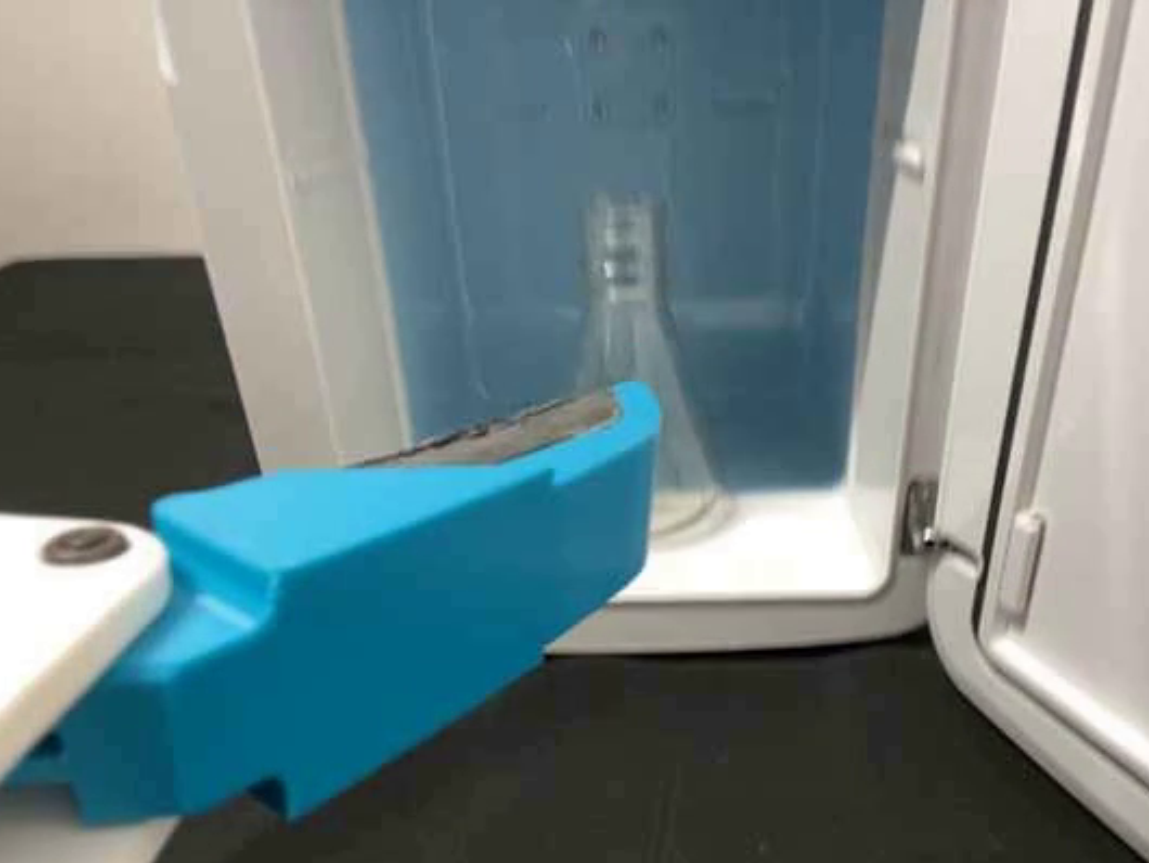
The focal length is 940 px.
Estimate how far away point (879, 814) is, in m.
0.313
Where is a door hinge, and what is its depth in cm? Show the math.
Pixel: (922, 541)
Opposite edges: (921, 478), (921, 554)
Apparent size = 554 - 478 = 76 px
Actual size ≈ 2.9 cm
Depth = focal length · actual size / apparent size = 940 · 2.9 / 76 = 35.9 cm
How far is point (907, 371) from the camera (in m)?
0.335
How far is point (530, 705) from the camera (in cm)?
36.4
